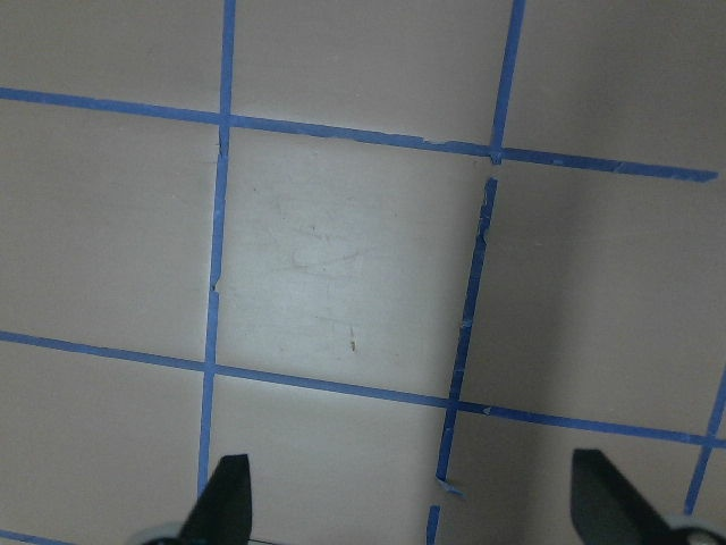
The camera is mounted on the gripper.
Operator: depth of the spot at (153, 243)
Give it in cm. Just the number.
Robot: 49.9
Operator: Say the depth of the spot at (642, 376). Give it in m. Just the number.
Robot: 0.487
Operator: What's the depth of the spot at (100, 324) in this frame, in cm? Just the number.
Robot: 52.3
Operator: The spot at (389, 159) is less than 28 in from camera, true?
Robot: Yes.
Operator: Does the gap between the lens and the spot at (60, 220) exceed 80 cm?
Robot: No.
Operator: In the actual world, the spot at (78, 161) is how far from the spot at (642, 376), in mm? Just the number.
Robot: 559
